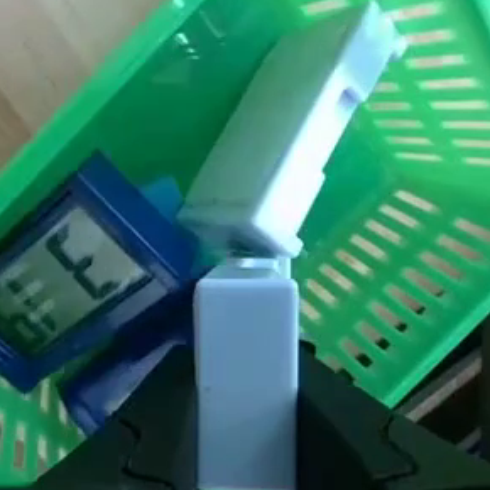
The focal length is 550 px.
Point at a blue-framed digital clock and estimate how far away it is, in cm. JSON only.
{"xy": [95, 259], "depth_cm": 13.0}
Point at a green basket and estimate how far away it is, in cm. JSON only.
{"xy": [448, 203], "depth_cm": 17.5}
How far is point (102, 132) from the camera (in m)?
0.15
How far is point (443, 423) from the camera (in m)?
0.24
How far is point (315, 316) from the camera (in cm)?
18.9
